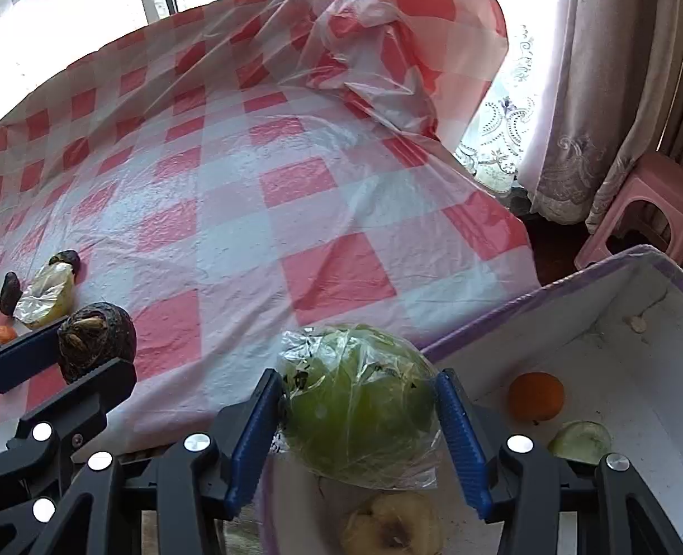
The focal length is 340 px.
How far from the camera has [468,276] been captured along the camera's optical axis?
0.185 m

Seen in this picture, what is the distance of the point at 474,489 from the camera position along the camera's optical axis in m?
0.065

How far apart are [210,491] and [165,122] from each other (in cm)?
52.3

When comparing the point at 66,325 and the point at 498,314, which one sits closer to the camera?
the point at 66,325

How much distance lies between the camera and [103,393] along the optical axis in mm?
96

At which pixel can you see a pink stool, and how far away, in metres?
(648, 212), 0.967 metres

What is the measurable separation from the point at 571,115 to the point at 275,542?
3.455 feet

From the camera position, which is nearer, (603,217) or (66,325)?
(66,325)

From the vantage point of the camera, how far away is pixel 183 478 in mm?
60

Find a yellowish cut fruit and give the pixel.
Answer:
(393, 536)

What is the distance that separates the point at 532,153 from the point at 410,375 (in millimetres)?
1089

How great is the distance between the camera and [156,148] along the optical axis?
37.1 cm

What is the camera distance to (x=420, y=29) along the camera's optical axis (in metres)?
0.244

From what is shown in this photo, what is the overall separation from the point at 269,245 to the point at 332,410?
0.480ft

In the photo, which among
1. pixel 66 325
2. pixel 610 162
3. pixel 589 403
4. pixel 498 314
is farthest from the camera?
pixel 610 162

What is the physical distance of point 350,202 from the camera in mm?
239

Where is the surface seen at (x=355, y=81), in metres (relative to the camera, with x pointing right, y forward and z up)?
(0.012, 0.324, 0.208)

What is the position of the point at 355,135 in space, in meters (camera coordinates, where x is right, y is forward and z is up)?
(0.012, 0.305, 0.134)

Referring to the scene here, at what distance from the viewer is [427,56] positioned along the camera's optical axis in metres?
0.263
